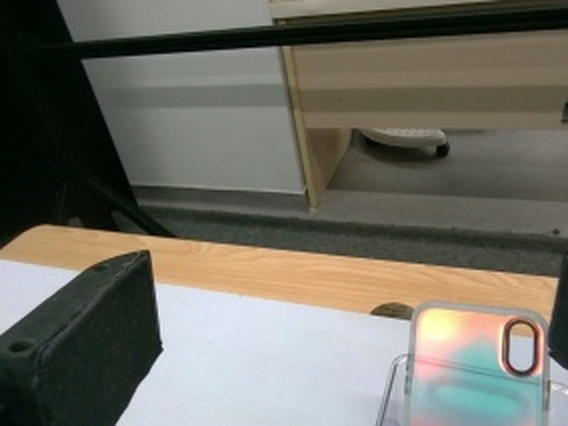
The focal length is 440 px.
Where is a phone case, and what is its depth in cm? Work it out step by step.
Position in the image: (477, 387)
Edges: (407, 389), (547, 399)
Apparent span = sqrt((547 - 407)^2 + (399 - 389)^2) = 140 px
Actual span ≈ 7.3 cm
Depth = focal length * actual span / apparent span = 440 * 7.3 / 140 = 22.9 cm
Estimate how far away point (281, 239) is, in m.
1.58
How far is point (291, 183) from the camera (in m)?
1.63
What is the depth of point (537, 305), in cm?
39.3
